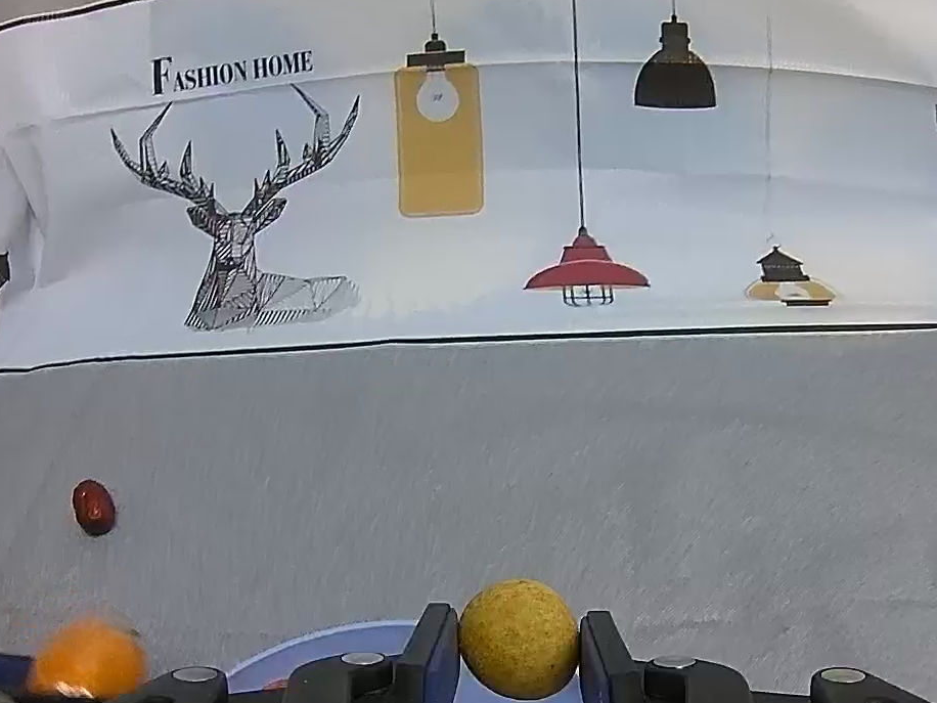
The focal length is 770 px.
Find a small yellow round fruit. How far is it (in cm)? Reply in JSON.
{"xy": [519, 635], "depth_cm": 13.0}
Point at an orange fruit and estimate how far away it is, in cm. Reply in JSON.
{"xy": [93, 658], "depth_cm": 17.8}
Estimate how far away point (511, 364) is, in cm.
43.6
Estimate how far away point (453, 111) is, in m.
0.499
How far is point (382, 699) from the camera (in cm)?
10.1
